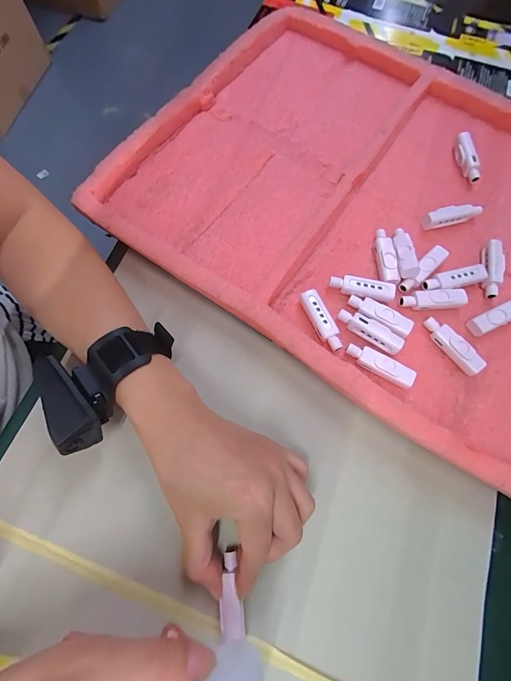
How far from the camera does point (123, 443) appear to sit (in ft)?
0.841

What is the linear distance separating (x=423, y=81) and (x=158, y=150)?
312 mm

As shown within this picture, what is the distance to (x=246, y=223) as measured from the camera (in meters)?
0.309

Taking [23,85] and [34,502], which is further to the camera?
[23,85]

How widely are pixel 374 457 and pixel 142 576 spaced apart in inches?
7.63

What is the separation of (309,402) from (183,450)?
114mm

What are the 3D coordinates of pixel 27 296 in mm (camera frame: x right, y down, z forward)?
(-173, -33, 240)

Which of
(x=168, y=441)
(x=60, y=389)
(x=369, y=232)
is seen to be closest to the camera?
(x=168, y=441)

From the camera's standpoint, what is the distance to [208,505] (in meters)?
0.191

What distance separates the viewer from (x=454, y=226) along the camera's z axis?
12.34 inches

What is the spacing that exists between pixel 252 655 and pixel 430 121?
493 mm

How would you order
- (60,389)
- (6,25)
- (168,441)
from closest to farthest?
(168,441) < (60,389) < (6,25)

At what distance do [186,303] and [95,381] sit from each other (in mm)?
108

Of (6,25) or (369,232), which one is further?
(6,25)

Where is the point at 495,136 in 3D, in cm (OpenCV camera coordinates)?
(26.8, -22.8, 35.3)

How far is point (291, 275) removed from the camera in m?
0.287

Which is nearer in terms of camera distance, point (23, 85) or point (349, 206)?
point (349, 206)

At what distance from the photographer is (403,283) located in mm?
285

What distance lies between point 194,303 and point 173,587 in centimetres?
22.3

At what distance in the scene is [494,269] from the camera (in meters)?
0.284

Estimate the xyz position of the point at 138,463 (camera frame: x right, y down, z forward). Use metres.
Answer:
(-0.093, 0.099, 0.252)

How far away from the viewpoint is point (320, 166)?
33.5 cm

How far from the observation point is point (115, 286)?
261 millimetres
